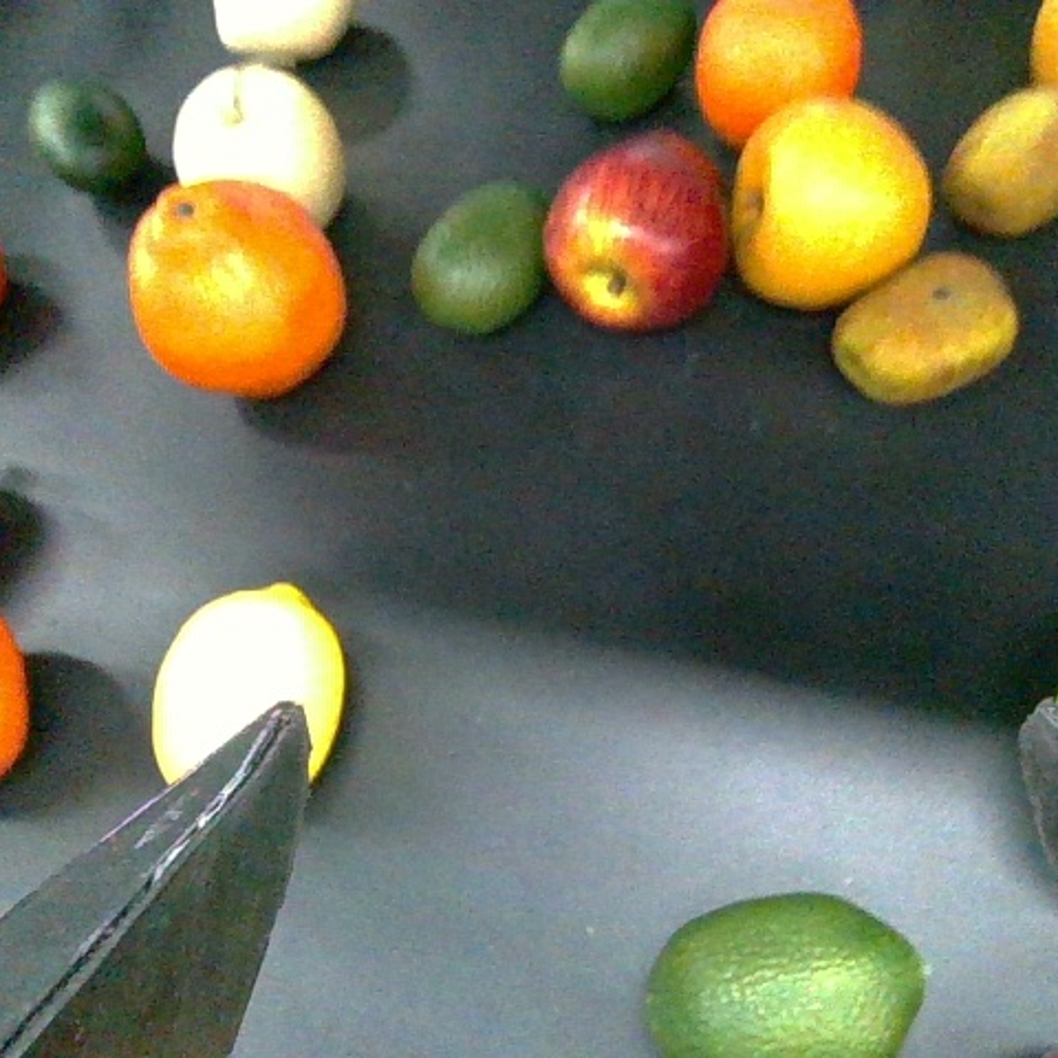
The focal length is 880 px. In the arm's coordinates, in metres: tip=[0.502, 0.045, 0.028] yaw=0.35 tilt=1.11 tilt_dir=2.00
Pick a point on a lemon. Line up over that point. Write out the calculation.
Lemon: at (256, 649)
Where the gripper would land: (692, 966)
Error right in the picture ≈ -0.146 m
Error up in the picture ≈ 0.099 m
Picture right, in the arm's axes = (cos(yaw), sin(yaw)) = (cos(0.35), sin(0.35)) = (0.939, 0.343)
Picture up, in the arm's axes = (-sin(yaw), cos(yaw)) = (-0.343, 0.939)
Move = error right × picture right + error up × picture up = -0.146 × (0.939, 0.343) + 0.099 × (-0.343, 0.939) = (-0.171, 0.043) m
New position = tip + move = (0.502, 0.045) + (-0.171, 0.043) = (0.331, 0.088) m
Length of the move = √((-0.171)² + 0.043²) = 0.176 m
Lined up before the move (within 0.02 m)? 0.176 ≥ 0.02, so no
